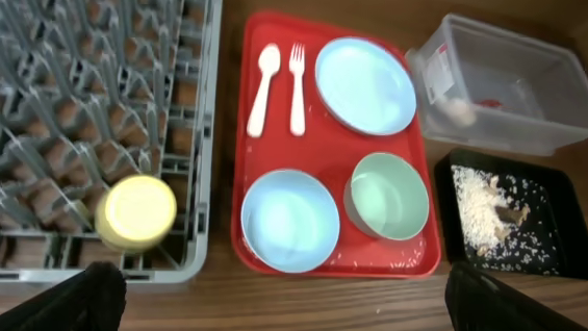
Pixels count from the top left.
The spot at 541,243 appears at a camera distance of 57.0 cm.
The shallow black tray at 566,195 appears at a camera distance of 59.4 cm.
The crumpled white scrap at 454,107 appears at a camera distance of 51.8 cm.
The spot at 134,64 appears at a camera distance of 43.1 cm.
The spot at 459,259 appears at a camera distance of 48.6 cm.
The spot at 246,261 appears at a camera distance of 38.9 cm.
